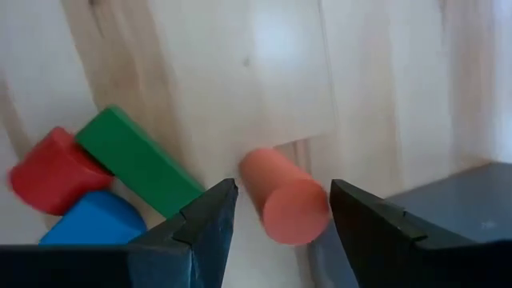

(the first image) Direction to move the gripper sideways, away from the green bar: right.
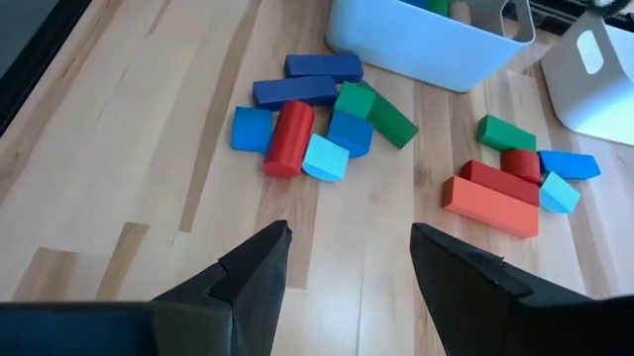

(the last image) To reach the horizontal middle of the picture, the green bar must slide left.
